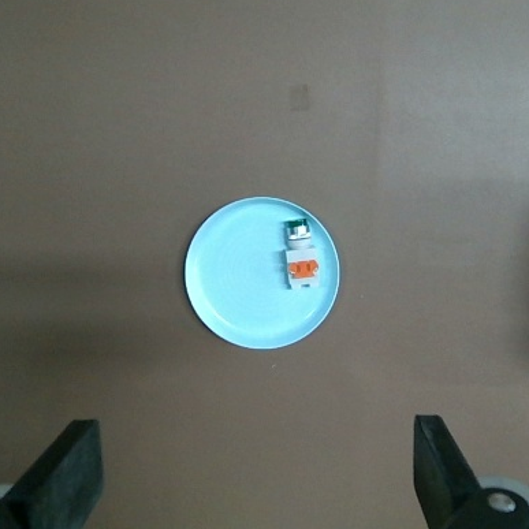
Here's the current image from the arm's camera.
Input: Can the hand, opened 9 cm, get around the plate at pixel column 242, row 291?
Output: nope
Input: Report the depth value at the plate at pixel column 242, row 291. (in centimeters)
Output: 64.7 cm, roughly.
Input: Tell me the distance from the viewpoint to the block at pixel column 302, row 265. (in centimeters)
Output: 61.9 cm, roughly.
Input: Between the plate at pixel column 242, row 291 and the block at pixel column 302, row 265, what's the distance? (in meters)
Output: Close to 0.085 m.
